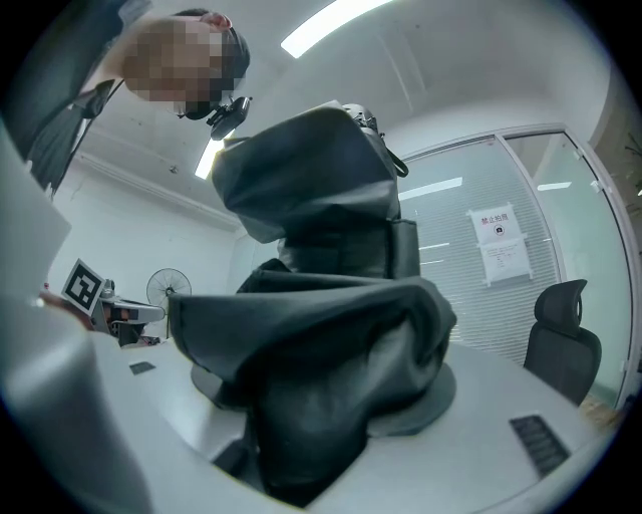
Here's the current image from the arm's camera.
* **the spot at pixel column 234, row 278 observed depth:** 2.69 meters.
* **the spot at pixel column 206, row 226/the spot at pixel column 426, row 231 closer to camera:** The spot at pixel column 426, row 231.
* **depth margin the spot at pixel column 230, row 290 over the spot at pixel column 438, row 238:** 1.93 meters.
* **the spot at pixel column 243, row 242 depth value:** 2.78 meters.
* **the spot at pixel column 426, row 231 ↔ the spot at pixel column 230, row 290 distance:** 3.26 meters.
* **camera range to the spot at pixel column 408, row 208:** 0.97 meters.
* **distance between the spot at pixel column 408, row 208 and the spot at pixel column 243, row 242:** 2.83 meters.
